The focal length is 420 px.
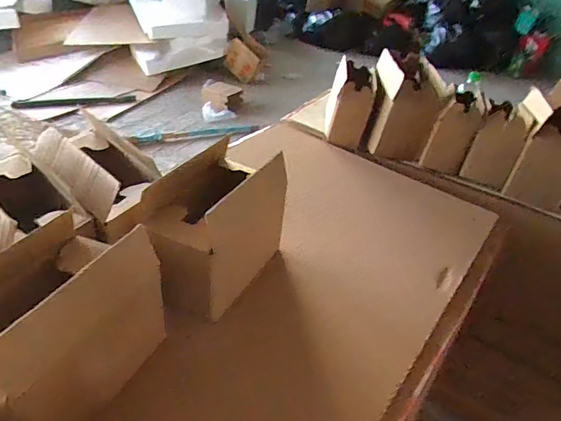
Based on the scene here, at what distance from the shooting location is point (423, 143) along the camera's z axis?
3.735ft

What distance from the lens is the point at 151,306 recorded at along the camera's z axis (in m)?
0.582

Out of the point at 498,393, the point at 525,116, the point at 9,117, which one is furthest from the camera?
the point at 9,117

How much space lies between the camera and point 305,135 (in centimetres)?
124.6

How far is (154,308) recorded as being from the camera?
0.589m

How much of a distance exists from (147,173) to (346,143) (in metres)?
0.658

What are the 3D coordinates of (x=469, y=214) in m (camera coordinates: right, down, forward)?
(0.471, 0.011, 1.053)

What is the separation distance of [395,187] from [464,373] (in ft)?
2.126

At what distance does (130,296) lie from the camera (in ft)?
1.786

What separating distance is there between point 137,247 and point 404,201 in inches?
32.95

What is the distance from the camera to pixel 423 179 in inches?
46.25

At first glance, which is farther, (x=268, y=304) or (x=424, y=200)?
(x=424, y=200)

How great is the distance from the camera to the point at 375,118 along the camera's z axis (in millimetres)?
1169

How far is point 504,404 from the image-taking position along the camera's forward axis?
1.243 metres

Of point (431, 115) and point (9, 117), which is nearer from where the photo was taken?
point (431, 115)

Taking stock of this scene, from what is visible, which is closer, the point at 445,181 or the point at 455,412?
the point at 445,181

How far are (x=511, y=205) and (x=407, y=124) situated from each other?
0.335 metres

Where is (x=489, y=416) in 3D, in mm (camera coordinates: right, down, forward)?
(643, 634, 1305)

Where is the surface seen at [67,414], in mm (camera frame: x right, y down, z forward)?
(-244, 234, 485)

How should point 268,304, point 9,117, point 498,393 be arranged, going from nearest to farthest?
point 268,304
point 498,393
point 9,117

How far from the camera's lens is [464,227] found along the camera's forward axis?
108.5 centimetres

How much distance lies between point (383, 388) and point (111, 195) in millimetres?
493

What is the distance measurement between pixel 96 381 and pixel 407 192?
902mm
